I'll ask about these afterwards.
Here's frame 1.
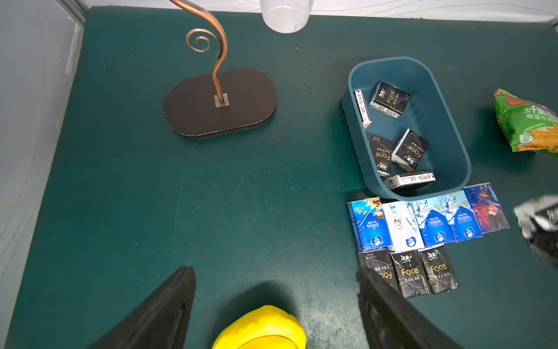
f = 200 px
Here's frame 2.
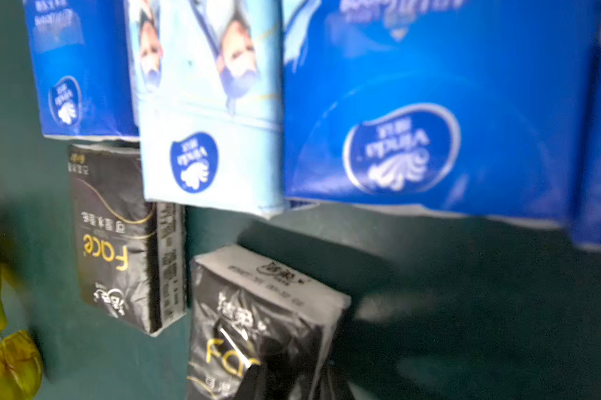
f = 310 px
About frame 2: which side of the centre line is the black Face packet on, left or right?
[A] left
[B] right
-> A
